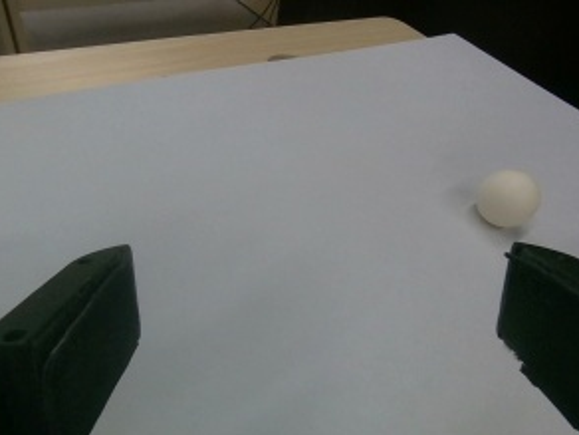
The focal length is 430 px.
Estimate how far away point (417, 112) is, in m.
0.394
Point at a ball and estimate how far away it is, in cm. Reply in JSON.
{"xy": [508, 197], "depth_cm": 28.2}
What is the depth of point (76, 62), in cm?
37.7
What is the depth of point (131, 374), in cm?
19.0
